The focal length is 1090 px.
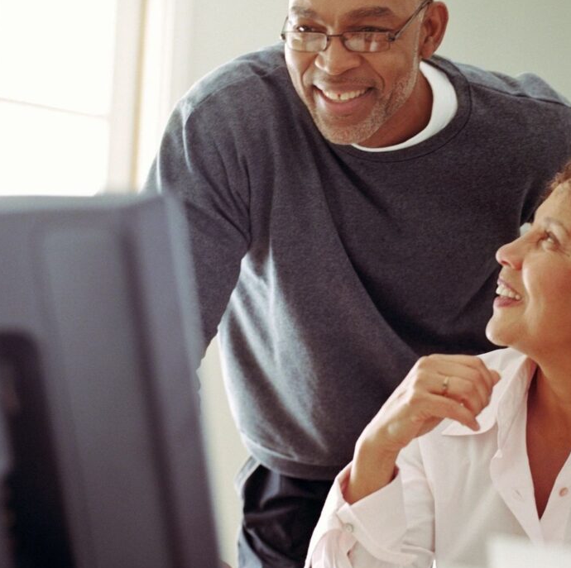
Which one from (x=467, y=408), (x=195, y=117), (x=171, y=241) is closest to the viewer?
(x=171, y=241)

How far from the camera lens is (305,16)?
1.71 meters

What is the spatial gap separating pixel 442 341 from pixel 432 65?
0.52m

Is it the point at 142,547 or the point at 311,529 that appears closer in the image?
the point at 142,547

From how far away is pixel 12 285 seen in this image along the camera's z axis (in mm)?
671

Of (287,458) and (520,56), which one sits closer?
(287,458)

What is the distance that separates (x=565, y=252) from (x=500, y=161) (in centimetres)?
42

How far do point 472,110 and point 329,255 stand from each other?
1.20 feet

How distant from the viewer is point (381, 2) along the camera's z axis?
1713 mm

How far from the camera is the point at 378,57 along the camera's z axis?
5.72 ft

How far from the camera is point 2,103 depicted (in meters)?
3.17

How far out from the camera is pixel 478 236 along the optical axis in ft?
6.25

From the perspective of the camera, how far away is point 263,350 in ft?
6.54

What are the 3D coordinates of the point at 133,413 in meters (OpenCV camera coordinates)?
(-0.09, 0.08, 0.63)

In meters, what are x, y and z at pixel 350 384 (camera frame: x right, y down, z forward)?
(0.11, 0.18, 1.90)

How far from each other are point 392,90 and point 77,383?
125cm

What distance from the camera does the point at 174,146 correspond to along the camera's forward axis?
72.3 inches

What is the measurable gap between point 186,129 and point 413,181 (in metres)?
0.40

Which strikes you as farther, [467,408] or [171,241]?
[467,408]

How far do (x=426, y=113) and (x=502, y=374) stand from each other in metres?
0.54

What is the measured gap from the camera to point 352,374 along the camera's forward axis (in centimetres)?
190

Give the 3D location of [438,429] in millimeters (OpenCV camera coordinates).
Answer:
(224, 213, 1586)

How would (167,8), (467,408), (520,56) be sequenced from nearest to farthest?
1. (467,408)
2. (167,8)
3. (520,56)
